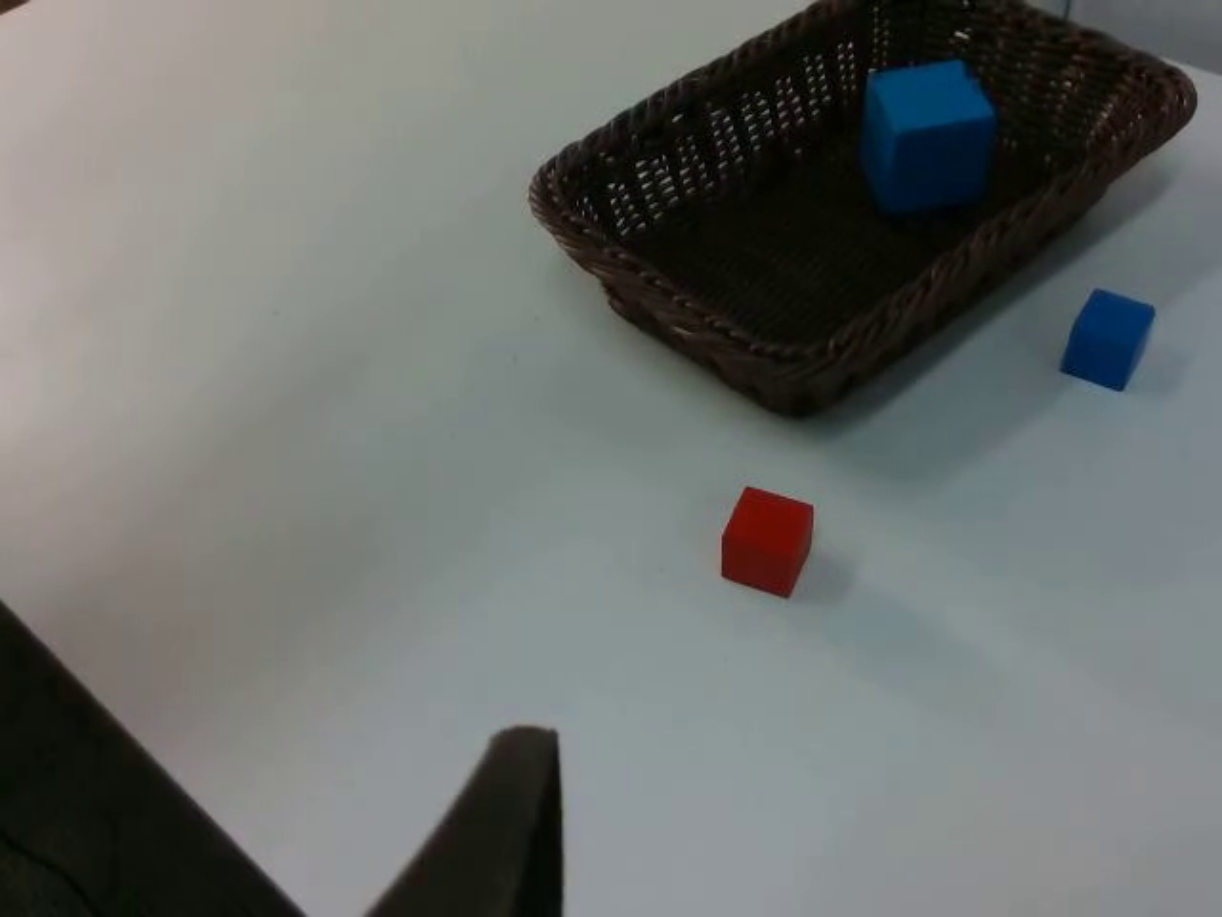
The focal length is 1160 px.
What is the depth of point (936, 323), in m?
0.55
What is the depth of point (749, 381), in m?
0.51
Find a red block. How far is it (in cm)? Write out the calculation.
Position in the image: (768, 541)
Edges: (751, 588), (781, 495)
Span in pixels = √((781 − 751)² + (588 − 495)²) = 98 px
True span ≈ 3.9 cm
Distance from the camera = focal length × true span / span in pixels = 1160 × 3.9 / 98 = 46.2 cm
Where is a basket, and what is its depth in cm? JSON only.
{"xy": [669, 316], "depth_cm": 50.3}
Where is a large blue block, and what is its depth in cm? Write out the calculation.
Position in the image: (930, 134)
Edges: (918, 66), (939, 208)
Span in pixels = √((939 − 918)² + (208 − 66)²) = 144 px
True span ≈ 7.0 cm
Distance from the camera = focal length × true span / span in pixels = 1160 × 7.0 / 144 = 56.4 cm
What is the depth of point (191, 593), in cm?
49.1
